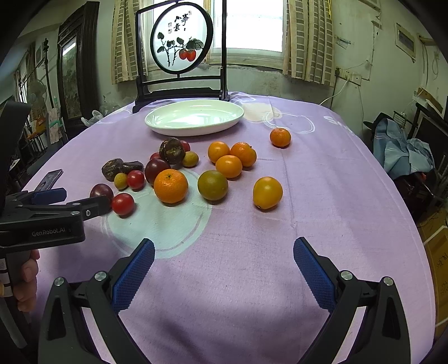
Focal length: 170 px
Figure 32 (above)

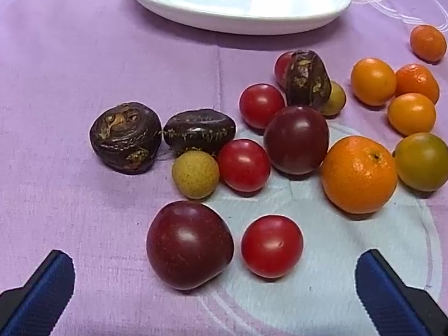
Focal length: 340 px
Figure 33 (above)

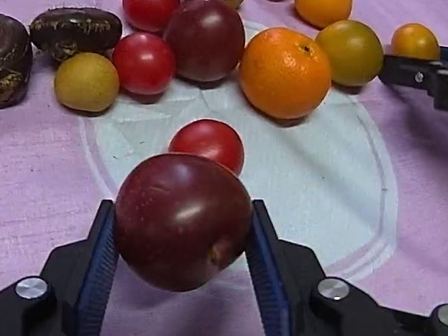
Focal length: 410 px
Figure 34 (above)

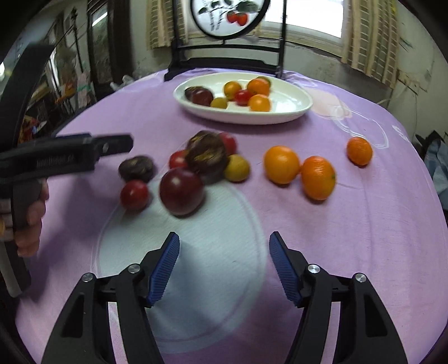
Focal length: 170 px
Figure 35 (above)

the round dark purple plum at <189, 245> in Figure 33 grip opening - 37 millimetres
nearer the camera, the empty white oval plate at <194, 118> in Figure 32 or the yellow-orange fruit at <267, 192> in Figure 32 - the yellow-orange fruit
